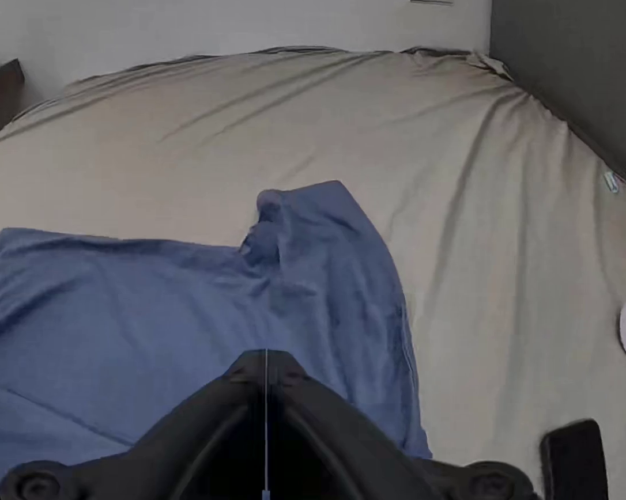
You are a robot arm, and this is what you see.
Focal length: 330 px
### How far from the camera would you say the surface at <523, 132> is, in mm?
603 millimetres

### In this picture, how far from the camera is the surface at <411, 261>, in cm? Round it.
37 centimetres

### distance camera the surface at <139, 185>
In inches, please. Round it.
20 inches

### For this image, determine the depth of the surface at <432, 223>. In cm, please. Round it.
41 centimetres

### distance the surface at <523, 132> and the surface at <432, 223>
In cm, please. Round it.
42 centimetres

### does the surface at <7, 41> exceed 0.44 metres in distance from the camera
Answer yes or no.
yes

